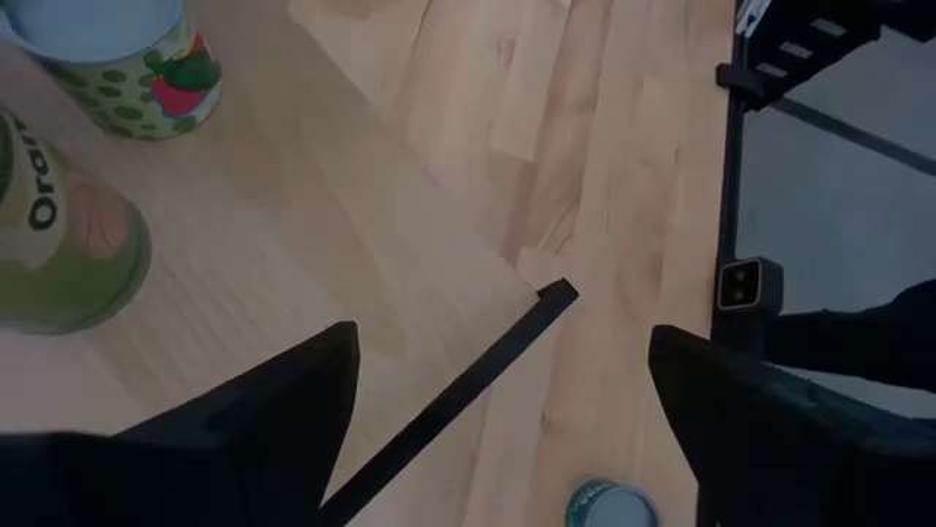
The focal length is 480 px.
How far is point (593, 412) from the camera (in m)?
0.394
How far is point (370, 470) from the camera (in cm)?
17.9
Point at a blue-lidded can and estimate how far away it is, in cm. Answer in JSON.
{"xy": [609, 504], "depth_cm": 34.9}
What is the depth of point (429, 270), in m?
0.235
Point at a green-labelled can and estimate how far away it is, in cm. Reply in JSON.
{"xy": [73, 229], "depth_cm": 14.9}
